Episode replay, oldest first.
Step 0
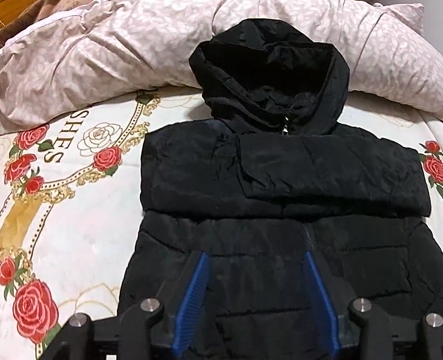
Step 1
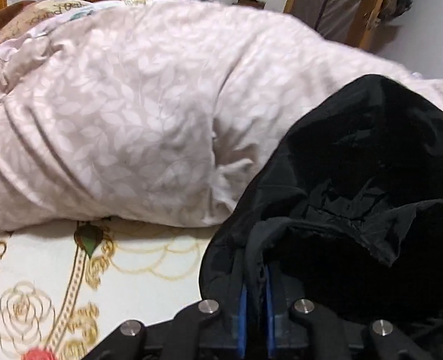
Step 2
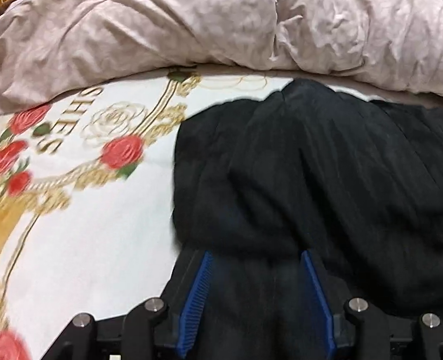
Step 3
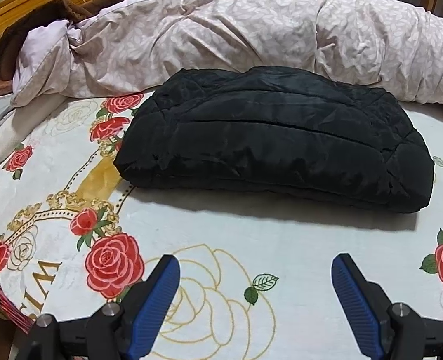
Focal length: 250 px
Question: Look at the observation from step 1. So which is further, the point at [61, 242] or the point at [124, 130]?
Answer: the point at [61, 242]

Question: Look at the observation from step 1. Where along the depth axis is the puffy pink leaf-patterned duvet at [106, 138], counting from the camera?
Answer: about 25.9 centimeters

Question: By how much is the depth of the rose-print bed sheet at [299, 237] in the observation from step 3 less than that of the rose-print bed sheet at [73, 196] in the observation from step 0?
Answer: 7.3 centimeters

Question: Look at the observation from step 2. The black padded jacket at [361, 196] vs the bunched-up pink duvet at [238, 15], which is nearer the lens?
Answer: the black padded jacket

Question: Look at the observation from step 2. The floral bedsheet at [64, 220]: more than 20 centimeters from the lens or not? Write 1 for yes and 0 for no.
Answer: 1

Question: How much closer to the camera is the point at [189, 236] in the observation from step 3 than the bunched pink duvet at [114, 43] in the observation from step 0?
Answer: 15.7 centimeters

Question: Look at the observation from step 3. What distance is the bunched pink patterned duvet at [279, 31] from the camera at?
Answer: about 51.9 centimeters

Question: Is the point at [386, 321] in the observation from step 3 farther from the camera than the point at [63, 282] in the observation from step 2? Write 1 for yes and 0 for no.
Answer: 0

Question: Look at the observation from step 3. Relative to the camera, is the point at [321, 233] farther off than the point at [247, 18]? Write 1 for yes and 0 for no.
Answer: 0

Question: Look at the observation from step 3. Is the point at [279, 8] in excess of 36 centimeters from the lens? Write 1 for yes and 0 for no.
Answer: 1

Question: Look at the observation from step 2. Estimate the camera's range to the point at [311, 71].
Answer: about 44.4 centimeters

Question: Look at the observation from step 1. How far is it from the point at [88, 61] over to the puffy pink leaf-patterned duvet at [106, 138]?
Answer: about 12.8 centimeters

